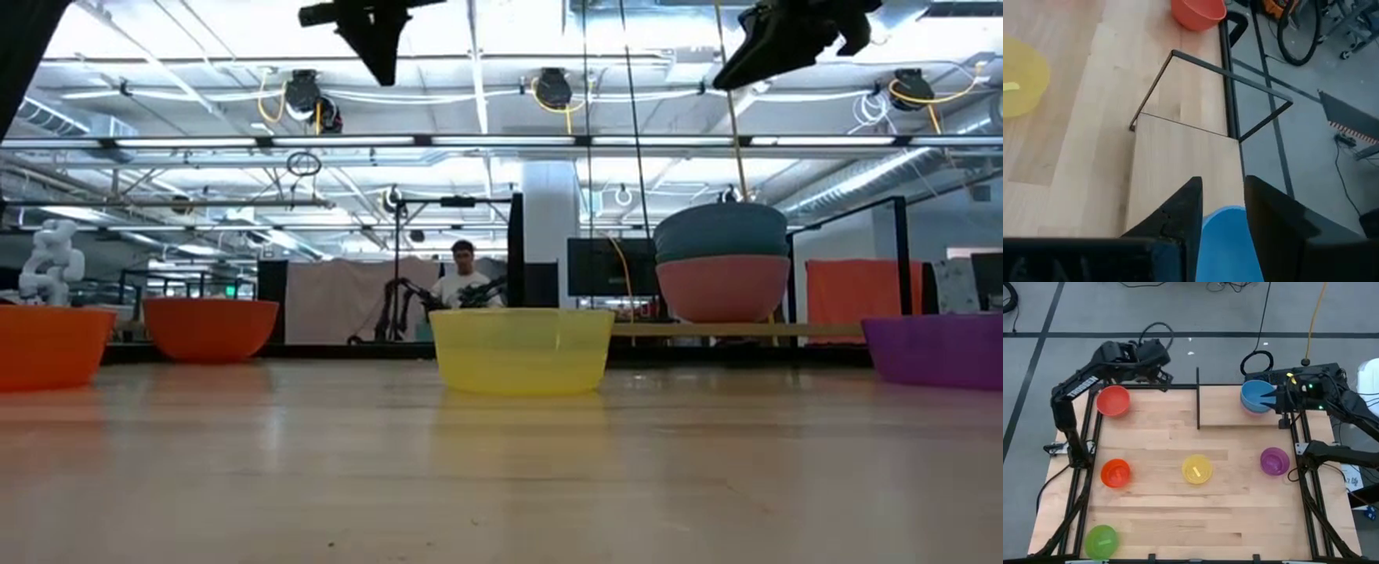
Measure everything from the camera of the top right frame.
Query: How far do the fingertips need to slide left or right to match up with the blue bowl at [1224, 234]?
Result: Right by 20 mm
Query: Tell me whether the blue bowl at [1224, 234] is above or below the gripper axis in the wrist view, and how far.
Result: Down by 139 mm
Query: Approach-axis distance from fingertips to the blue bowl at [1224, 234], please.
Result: About 132 mm
